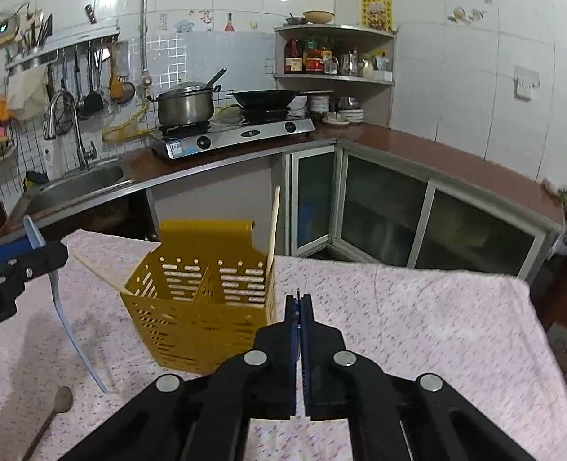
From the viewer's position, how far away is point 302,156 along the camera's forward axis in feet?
4.036

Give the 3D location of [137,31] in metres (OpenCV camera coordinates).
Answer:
(-0.732, -0.980, 0.965)

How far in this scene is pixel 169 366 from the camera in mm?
297

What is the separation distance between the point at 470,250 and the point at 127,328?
116.2 cm

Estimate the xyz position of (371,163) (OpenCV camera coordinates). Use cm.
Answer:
(41.1, -31.3, 123.2)

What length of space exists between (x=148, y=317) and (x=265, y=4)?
178.9cm

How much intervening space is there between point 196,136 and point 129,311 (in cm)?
85.5

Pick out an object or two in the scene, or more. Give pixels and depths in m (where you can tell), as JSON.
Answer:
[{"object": "holder", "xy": [200, 309], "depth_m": 0.233}, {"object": "blue spoon", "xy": [65, 322], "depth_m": 0.172}, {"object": "metal spoon", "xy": [47, 421]}]

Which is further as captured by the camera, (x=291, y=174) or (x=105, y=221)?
(x=291, y=174)

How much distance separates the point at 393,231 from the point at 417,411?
131.3cm

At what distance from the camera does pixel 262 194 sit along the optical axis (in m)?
1.271

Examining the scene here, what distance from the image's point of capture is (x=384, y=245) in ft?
4.435

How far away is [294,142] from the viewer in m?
1.196

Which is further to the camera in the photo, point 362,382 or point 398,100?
point 398,100

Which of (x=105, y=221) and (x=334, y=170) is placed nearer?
(x=105, y=221)

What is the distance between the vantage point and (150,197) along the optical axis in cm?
87.6

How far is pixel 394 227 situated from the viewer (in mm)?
1262

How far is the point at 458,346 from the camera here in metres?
0.304
